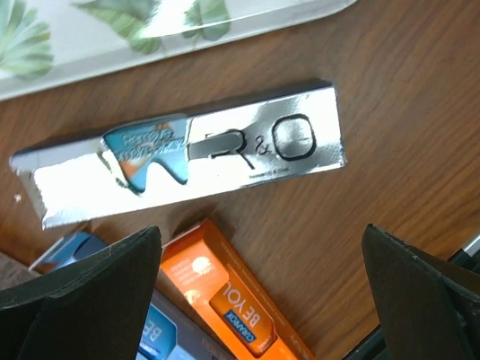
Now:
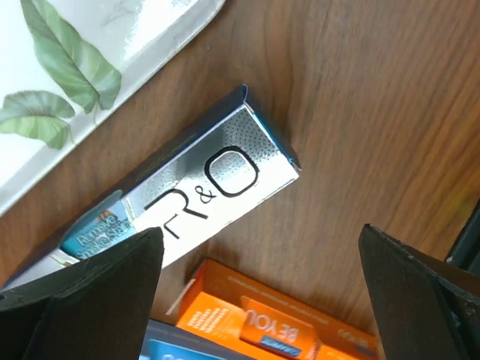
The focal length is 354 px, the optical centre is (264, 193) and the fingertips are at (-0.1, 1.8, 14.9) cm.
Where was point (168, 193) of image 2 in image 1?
[231, 131]
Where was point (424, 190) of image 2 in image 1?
[413, 233]
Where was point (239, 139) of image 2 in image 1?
[313, 113]
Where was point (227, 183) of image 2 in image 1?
[285, 145]
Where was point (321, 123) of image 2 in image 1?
[362, 140]
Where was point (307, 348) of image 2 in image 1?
[262, 338]
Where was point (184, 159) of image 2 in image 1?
[261, 109]
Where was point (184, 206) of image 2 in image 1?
[239, 147]
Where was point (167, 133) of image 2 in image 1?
[236, 89]
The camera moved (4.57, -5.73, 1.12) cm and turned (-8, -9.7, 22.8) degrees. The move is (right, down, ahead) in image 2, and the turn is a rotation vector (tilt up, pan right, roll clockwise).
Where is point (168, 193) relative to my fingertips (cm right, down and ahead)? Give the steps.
In image 1: (231, 131)
Lens distortion: small
Without the rotation = (231, 131) rotated by (8, 9.7, -22.8) degrees = (258, 87)
Disparity in y = 87 - 193 = -106 px
Pixels from centre = 87 - 193 = -106 px
Depth = (focal length · move down - pixels from centre · move ahead) / disparity = (354 · (-5.73) - (-106) · 1.12) / (-106) = (-2028.42 - (-118.72)) / (-106) = -1909.7 / (-106) = 18.0 cm
Right of the camera = (x - centre x) · depth / focal length = (168 - 264) · 18.0 / 354 = -4.9 cm
Down from the camera = (y - centre y) · depth / focal length = (193 - 193) · 18.0 / 354 = 0.0 cm
Offset = (right, down, depth) - fingertips = (-4.9, 0.0, 18.0) - (-0.1, 1.8, 14.9) = (-4.8, -1.8, 3.1) cm
Between the fingers? no
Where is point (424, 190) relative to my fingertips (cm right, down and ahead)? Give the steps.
In image 1: (413, 233)
Lens distortion: small
Without the rotation = (413, 233) rotated by (8, 9.7, -22.8) degrees = (484, 106)
Disparity in y = 106 - 190 = -84 px
Pixels from centre = 106 - 193 = -87 px
Depth = (focal length · move down - pixels from centre · move ahead) / disparity = (354 · (-5.73) - (-87) · 1.12) / (-84) = (-2028.42 - (-97.44)) / (-84) = -1930.98 / (-84) = 23.0 cm
Right of the camera = (x - centre x) · depth / focal length = (424 - 264) · 23.0 / 354 = 10.4 cm
Down from the camera = (y - centre y) · depth / focal length = (190 - 193) · 23.0 / 354 = -0.2 cm
Offset = (right, down, depth) - fingertips = (10.4, -0.2, 23.0) - (-0.1, 1.8, 14.9) = (10.5, -2.0, 8.1) cm
Between the fingers? no
